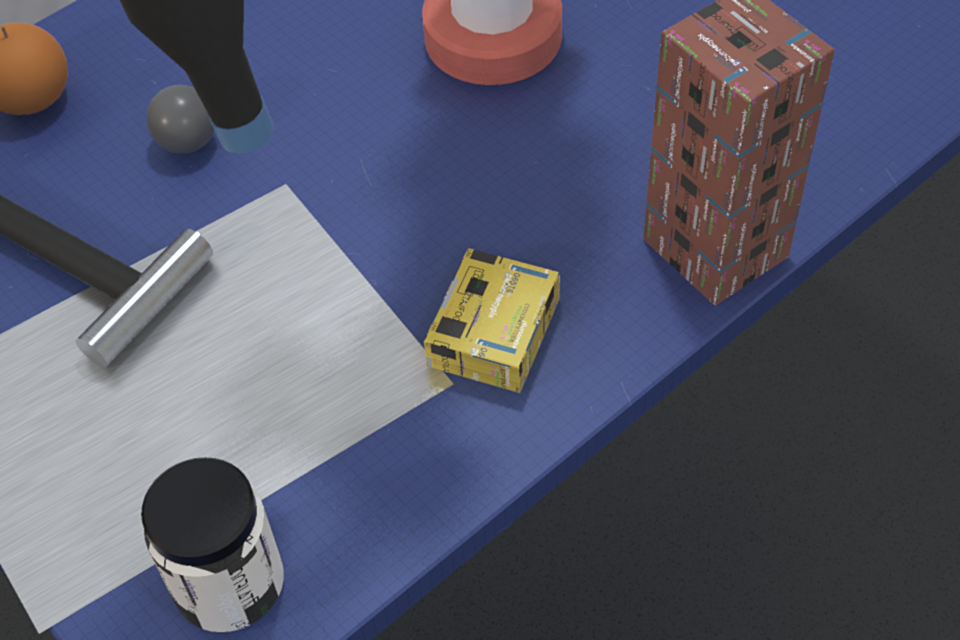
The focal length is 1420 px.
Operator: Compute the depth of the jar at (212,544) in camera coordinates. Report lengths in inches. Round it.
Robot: Somewhere near 30in.
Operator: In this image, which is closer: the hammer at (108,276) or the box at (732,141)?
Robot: The box, I think.
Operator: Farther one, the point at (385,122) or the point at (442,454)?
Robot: Looks like the point at (385,122).
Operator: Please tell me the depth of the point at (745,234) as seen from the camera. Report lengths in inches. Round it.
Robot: That's 36in.
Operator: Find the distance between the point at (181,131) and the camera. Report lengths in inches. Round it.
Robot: Roughly 40in.
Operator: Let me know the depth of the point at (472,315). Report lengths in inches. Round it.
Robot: It's 36in away.
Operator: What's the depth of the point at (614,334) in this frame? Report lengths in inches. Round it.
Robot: Roughly 37in.
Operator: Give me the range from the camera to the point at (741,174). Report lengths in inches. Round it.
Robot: Its depth is about 34in.
